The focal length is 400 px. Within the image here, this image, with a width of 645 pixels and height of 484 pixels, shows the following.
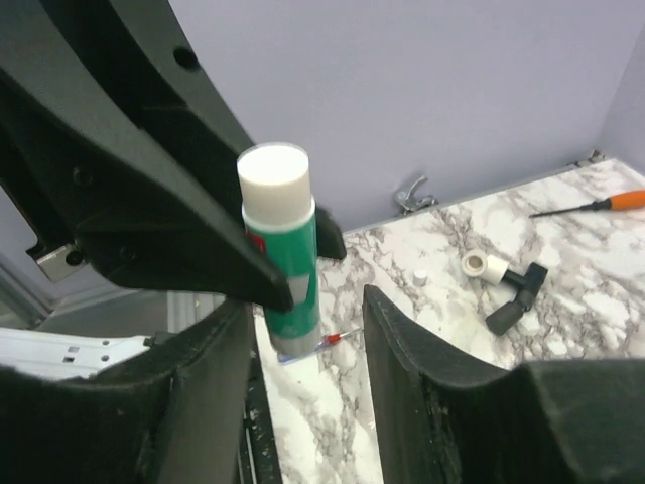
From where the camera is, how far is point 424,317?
53.6cm

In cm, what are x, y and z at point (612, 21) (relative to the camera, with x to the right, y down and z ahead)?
(43.7, -34.0, 59.6)

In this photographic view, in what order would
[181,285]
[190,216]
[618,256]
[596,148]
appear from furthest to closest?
[596,148]
[618,256]
[181,285]
[190,216]

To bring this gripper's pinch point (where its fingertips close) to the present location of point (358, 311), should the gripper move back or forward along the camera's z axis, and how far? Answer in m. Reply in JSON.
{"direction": "forward", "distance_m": 0.408}

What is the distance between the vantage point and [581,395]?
0.03 metres

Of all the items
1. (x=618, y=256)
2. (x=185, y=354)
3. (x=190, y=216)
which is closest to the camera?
(x=185, y=354)

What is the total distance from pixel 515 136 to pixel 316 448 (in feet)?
1.97

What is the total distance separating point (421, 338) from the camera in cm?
9.2

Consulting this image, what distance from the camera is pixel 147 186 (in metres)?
0.11

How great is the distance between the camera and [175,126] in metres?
0.12

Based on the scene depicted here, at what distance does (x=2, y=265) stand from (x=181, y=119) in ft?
2.05

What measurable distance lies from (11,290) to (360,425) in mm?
542

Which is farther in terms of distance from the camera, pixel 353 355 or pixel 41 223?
pixel 353 355

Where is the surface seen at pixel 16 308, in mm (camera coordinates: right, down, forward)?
(-471, 96, 595)

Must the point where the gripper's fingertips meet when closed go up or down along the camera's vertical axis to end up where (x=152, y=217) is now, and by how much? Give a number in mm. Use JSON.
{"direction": "up", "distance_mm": 28}

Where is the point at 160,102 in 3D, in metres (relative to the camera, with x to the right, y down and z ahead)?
(-0.051, -0.044, 0.121)

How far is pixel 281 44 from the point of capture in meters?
0.49

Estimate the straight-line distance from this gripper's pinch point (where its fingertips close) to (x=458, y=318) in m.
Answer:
0.43

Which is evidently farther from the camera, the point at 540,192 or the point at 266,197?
the point at 540,192

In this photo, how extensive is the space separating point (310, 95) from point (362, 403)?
1.333ft

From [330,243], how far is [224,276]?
33mm

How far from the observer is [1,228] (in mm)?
542

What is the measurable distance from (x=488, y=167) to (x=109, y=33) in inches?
28.16

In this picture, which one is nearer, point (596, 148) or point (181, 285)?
point (181, 285)

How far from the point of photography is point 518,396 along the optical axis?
0.04m

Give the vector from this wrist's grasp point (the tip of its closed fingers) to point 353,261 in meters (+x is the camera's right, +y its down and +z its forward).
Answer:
(0.049, 0.007, 0.476)

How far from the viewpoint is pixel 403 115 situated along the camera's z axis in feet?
1.98
